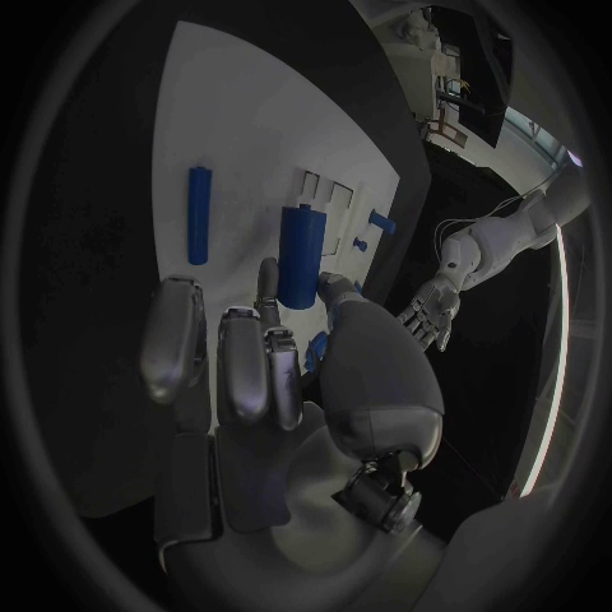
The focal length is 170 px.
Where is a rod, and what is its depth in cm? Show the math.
Position in the image: (198, 212)
Edges: (197, 264), (200, 167)
Apparent size = √((200 - 197)² + (264 - 167)²) = 97 px
Real size ≈ 5.0 cm
Depth = focal length · real size / apparent size = 170 · 5.0 / 97 = 8.8 cm
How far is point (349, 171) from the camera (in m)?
0.183
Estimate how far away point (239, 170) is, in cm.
10.4
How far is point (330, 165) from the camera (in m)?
0.160
